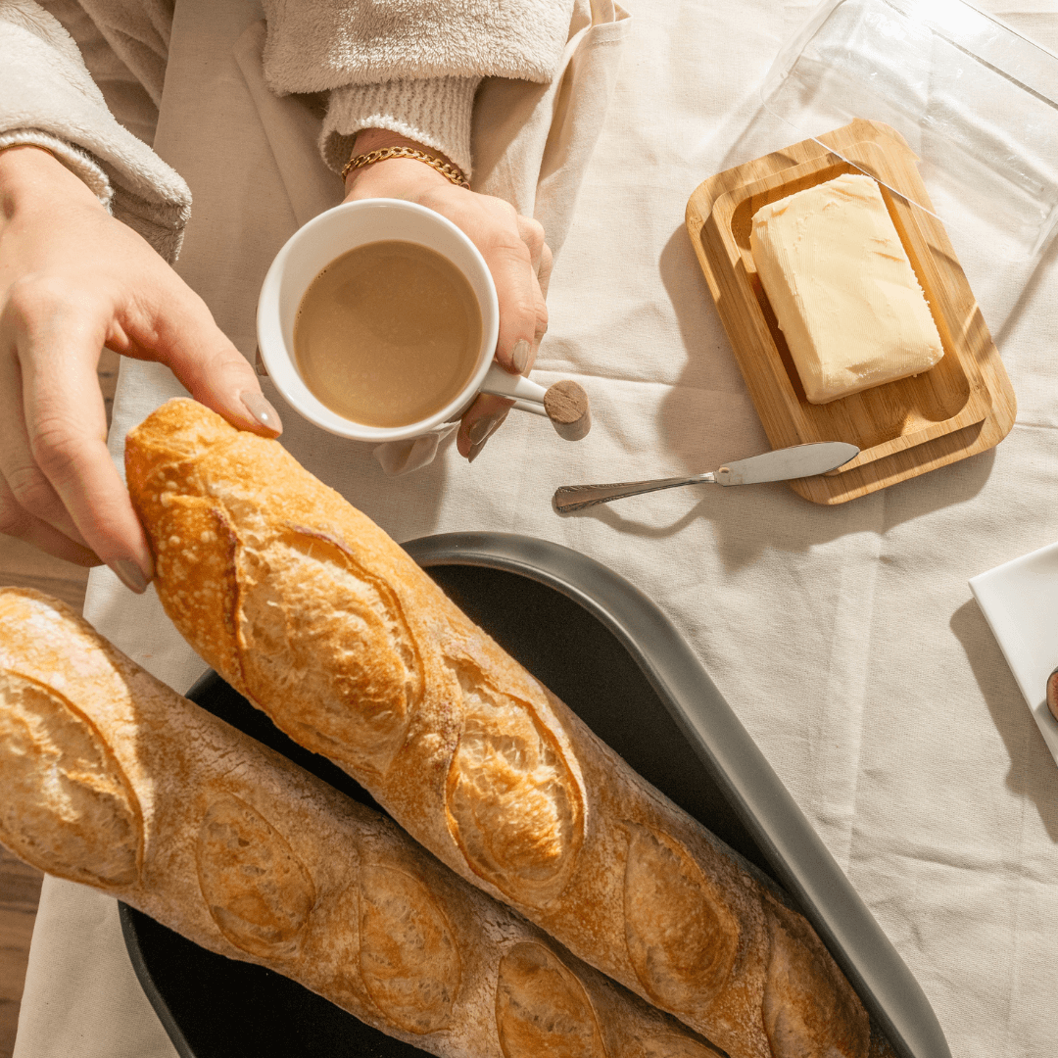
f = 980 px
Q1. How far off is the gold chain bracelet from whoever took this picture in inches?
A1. 18 in

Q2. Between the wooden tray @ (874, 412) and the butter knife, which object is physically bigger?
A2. the wooden tray

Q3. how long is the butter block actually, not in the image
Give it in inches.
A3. 4 in

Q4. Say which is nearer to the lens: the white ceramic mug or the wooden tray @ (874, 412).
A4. the white ceramic mug

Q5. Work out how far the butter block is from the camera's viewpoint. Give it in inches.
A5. 18 in

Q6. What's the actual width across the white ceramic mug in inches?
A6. 4 in

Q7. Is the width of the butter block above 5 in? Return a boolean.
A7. false

